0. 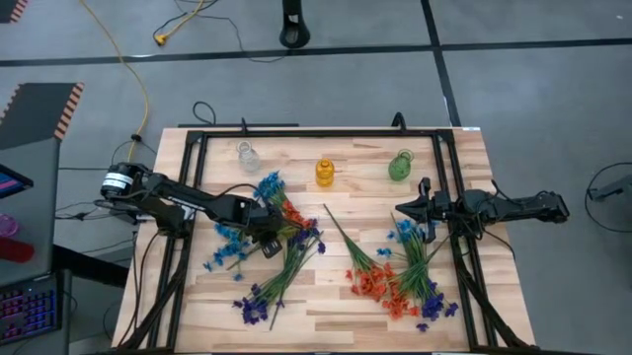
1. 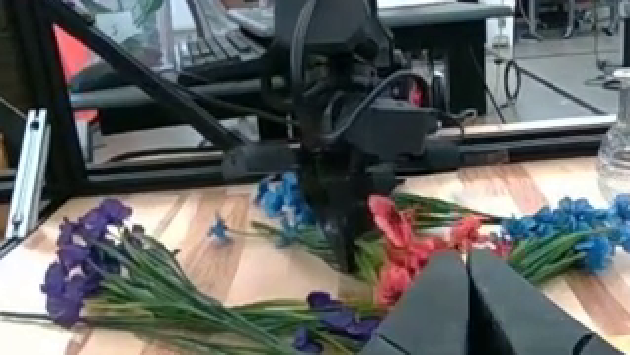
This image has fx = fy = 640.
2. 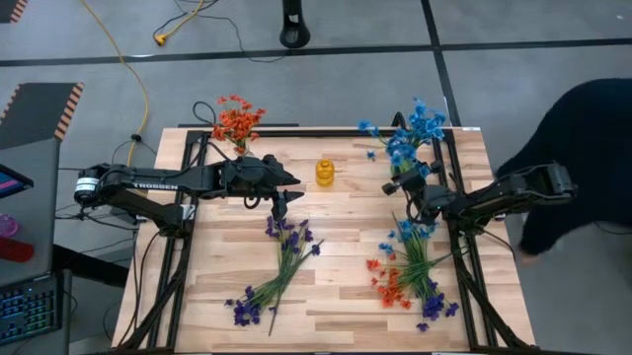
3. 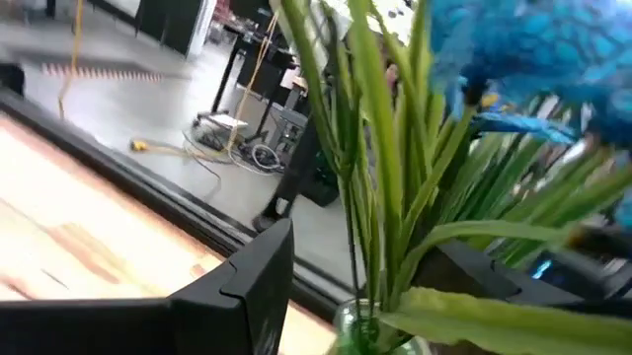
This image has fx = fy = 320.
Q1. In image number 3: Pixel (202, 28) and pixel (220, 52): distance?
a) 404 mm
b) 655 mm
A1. a) 404 mm

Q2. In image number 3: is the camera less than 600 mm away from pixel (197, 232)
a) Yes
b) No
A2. a) Yes

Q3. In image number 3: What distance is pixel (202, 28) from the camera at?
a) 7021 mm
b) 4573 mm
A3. b) 4573 mm

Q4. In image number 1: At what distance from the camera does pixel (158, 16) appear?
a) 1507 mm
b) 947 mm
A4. a) 1507 mm

